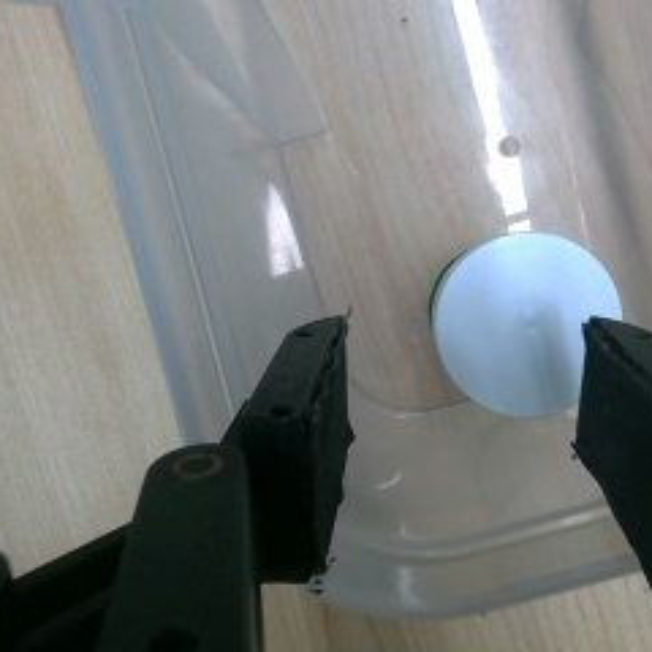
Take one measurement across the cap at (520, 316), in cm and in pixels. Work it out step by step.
Real size ≈ 3.4 cm
Edges: (477, 400), (562, 236)
Apparent size = √((562 − 477)² + (400 − 236)²) = 185 px
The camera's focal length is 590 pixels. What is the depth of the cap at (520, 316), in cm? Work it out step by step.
Depth = focal length × real size ÷ apparent size = 590 × 3.4 ÷ 185 = 10.8 cm
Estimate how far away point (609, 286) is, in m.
0.113
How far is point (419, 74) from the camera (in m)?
0.178
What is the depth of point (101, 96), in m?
0.179
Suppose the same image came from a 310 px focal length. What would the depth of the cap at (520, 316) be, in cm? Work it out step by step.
Depth = focal length × real size ÷ apparent size = 310 × 3.4 ÷ 185 = 5.7 cm
